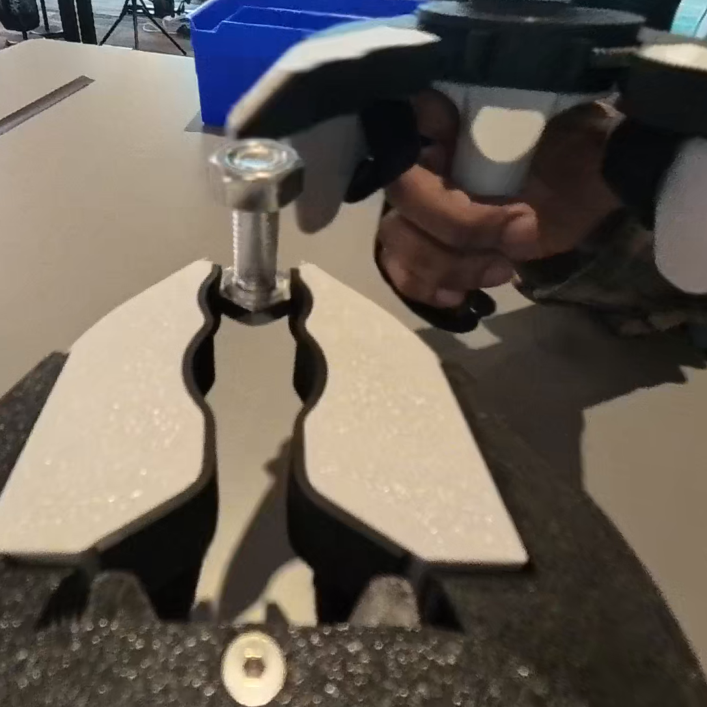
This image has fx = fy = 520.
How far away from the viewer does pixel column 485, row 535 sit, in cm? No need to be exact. Approximately 7 centimeters.
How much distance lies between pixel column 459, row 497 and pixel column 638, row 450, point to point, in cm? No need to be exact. Straight line: 25 centimeters.
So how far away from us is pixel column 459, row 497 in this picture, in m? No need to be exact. Estimated at 0.08 meters.
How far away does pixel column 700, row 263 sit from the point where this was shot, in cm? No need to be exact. 17 centimeters from the camera.
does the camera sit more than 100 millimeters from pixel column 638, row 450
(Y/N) Y.
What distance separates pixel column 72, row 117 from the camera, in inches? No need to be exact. The camera is 19 inches from pixel column 72, row 117.
